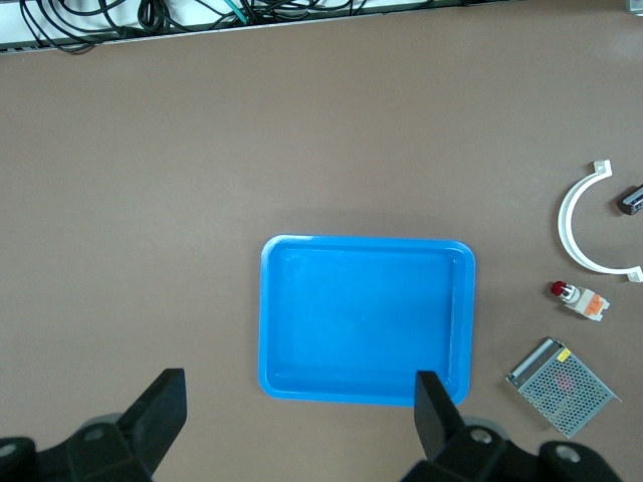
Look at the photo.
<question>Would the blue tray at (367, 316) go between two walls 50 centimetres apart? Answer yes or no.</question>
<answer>Yes.</answer>
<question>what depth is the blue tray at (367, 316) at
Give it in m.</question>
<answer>0.638</answer>
